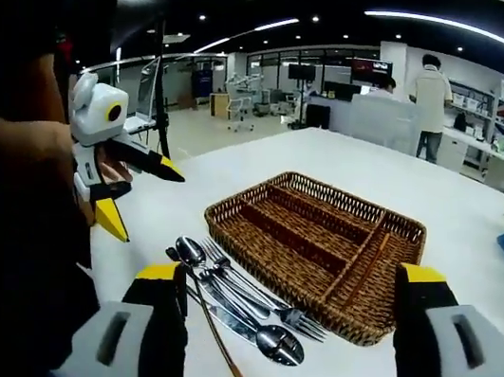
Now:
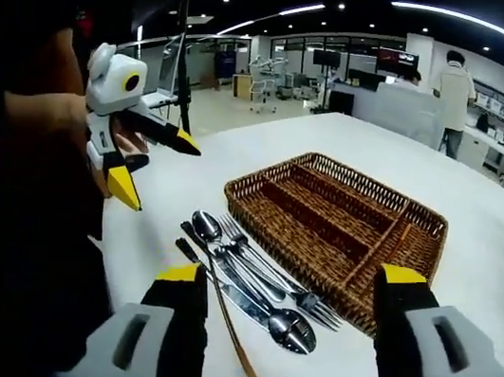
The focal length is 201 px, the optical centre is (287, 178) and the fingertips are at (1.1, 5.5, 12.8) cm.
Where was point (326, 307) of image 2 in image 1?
[311, 320]
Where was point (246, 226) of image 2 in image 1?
[227, 249]
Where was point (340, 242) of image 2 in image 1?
[318, 258]
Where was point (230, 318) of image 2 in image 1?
[220, 337]
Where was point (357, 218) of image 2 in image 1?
[334, 233]
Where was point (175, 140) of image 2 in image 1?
[158, 168]
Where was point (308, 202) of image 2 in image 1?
[285, 221]
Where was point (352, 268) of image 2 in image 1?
[332, 282]
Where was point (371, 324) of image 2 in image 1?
[355, 333]
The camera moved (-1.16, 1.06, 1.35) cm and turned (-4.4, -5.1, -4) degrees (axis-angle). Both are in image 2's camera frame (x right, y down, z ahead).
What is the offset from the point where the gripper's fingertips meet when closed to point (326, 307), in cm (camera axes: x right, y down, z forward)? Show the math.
Same point in image 1: (311, 320)
Lens distortion: too large to triangulate
Depth by eye ≈ 20.4 cm
Right of the camera ≈ 4.7 cm
Down from the camera ≈ 15.7 cm
From the fingertips = (right, down, depth) - fingertips = (4.7, 15.7, 20.4) - (1.1, 5.5, 12.8) = (3.6, 10.2, 7.6) cm
If I closed now, would that point be between the fingertips? no
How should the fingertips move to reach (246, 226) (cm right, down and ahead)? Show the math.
Same point in image 1: (227, 249)
Lens distortion: small
With the camera's turn undone = (227, 249) rotated by (4.4, 5.1, 4) degrees = (243, 227)
Parallax in x = 243 - 246 = -3 px, too small to triangulate
Depth by eye ≈ 31.2 cm
Right of the camera ≈ -6.7 cm
Down from the camera ≈ 7.8 cm
From the fingertips = (right, down, depth) - fingertips = (-6.7, 7.8, 31.2) - (1.1, 5.5, 12.8) = (-7.8, 2.3, 18.4) cm
If I closed now, would that point be between the fingertips? no
